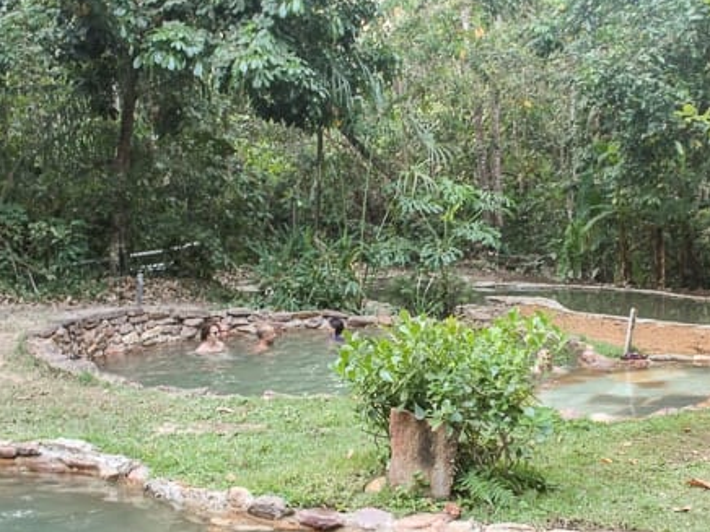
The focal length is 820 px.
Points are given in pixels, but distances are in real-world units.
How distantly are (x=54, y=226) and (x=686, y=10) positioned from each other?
9.44 meters

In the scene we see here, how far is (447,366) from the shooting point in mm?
3987

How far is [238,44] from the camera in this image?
1057cm

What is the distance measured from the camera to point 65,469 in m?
5.19

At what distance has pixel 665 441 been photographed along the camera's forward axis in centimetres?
507

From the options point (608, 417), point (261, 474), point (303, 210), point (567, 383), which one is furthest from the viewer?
point (303, 210)

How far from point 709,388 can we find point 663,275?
831 centimetres

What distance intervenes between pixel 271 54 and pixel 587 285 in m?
8.13

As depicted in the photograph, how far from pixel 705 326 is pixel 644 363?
2.77 m

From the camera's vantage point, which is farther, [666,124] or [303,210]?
[303,210]

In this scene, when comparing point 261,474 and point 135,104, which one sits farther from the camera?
point 135,104

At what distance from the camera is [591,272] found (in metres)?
16.1

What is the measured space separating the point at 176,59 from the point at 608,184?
24.8 ft

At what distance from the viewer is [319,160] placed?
483 inches

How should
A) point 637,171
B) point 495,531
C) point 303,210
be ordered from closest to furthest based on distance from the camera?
point 495,531 < point 637,171 < point 303,210

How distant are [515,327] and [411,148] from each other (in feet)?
36.7

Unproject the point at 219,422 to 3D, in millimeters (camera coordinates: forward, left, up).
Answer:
(6065, 983, -1143)

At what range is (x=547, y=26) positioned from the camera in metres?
13.8

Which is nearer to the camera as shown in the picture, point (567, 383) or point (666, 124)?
point (567, 383)

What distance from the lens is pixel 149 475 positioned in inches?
192

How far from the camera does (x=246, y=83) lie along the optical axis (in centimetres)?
1095

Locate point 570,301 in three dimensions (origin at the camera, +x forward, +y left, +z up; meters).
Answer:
(13.42, -3.61, -0.60)

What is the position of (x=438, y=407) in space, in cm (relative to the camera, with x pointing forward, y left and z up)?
(398, -41, -70)
